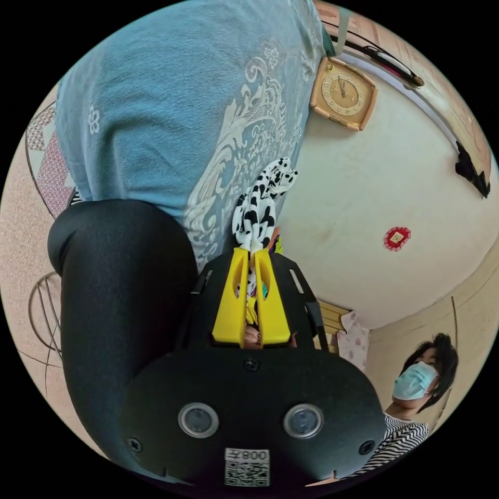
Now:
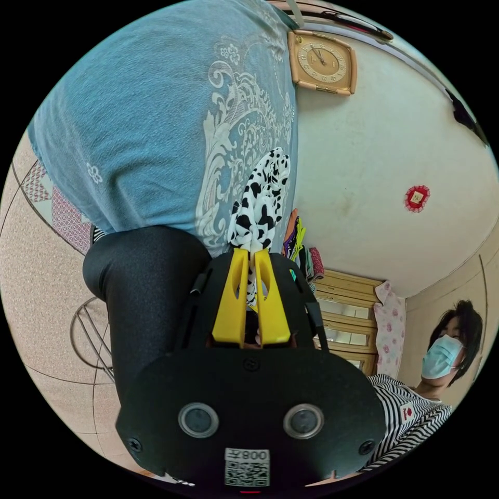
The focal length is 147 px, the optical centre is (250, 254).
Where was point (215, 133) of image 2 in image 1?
[232, 124]
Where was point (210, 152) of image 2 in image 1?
[222, 140]
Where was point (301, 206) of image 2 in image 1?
[284, 226]
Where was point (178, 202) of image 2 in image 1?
[172, 181]
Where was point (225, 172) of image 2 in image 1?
[229, 168]
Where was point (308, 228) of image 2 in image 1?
[286, 248]
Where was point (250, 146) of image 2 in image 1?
[257, 151]
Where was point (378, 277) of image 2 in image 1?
[345, 306]
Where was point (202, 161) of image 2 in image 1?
[213, 145]
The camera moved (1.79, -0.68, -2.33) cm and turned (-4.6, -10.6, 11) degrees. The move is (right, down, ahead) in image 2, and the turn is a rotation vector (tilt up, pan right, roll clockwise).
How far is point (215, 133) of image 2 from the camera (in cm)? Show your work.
Same point in image 1: (232, 124)
Lens distortion: too large to triangulate
Estimated depth ~ 15.7 cm
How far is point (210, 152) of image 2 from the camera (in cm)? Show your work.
Same point in image 1: (222, 140)
Lens distortion: too large to triangulate
Estimated depth ~ 15.5 cm
